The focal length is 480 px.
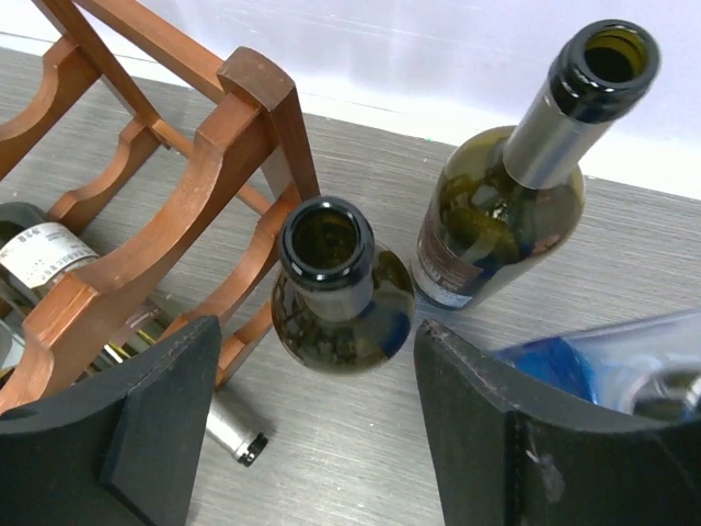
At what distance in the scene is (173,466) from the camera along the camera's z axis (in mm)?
104

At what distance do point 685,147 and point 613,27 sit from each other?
0.340m

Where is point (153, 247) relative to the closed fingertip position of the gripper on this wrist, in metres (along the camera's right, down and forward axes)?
(-0.068, -0.026, 0.039)

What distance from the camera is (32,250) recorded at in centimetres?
35.2

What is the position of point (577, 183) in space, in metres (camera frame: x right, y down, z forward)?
(0.104, -0.036, 0.223)

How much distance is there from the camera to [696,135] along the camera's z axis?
40.0cm

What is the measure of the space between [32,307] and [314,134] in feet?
0.950

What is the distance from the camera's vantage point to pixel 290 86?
0.580 feet

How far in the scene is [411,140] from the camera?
459 mm

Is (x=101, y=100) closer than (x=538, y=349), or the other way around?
(x=538, y=349)

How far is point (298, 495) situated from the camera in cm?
38.5

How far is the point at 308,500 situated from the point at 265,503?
36 millimetres

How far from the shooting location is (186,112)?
475mm

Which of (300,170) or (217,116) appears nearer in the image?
(217,116)

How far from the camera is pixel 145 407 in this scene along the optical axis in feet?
0.285

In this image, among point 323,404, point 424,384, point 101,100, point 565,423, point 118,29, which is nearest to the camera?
point 565,423

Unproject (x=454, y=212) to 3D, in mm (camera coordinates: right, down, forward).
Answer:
(53, -26, 249)

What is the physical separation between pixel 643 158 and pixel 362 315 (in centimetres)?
36.4

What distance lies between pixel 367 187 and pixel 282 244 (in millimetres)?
322

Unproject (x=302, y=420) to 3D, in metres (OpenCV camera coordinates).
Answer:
(-0.041, 0.134, 0.399)

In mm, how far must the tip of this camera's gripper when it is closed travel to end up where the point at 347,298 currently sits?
15

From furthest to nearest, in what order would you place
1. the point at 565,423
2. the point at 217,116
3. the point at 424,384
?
the point at 217,116 → the point at 424,384 → the point at 565,423

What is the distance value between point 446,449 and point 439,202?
0.552 feet

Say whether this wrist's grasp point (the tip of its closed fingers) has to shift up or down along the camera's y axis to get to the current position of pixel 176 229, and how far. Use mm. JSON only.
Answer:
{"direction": "up", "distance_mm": 34}

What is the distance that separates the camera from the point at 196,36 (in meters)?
0.446

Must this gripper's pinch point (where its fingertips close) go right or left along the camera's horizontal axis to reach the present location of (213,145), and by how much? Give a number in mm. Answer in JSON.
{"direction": "left", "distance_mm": 41}

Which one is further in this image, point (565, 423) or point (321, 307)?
point (321, 307)
